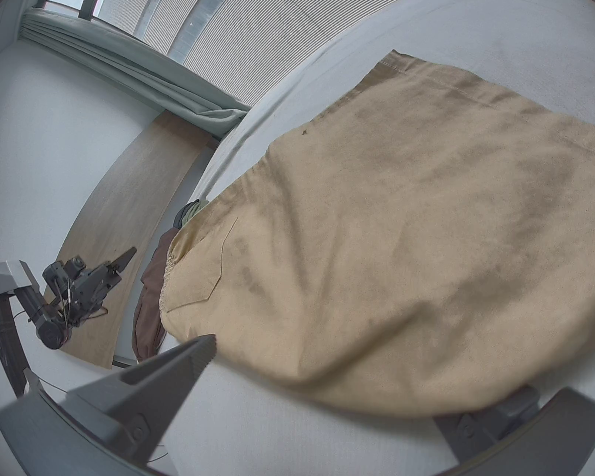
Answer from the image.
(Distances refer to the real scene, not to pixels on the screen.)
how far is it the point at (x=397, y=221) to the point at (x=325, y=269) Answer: about 4.7 cm
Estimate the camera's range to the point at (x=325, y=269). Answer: about 10.7 cm
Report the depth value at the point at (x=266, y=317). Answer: about 11.6 cm
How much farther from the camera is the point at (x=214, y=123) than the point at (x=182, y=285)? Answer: about 82.2 cm
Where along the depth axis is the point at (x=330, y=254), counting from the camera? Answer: about 11.0 cm
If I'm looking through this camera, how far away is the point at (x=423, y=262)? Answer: about 7.1 cm
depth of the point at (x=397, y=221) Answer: about 9.1 cm
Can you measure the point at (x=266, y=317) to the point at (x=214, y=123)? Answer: about 129.9 cm
